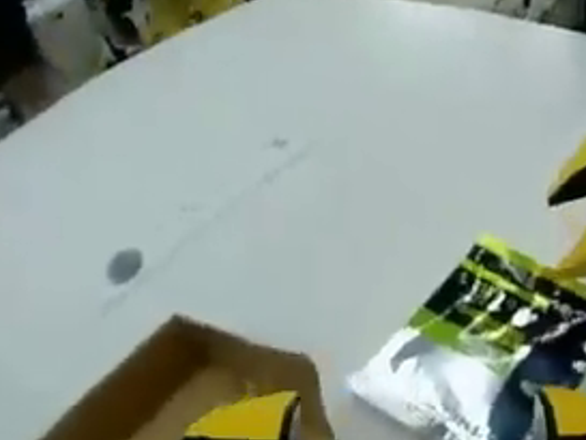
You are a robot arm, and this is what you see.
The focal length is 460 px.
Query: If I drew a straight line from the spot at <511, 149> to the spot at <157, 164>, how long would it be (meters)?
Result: 0.398 meters
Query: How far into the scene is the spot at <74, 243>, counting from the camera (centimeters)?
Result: 45.7 centimeters
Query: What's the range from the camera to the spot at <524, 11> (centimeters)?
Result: 211.5 centimeters
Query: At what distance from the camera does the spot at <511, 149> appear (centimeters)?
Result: 40.0 centimeters
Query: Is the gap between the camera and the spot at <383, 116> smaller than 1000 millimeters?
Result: yes
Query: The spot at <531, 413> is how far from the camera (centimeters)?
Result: 22.2 centimeters
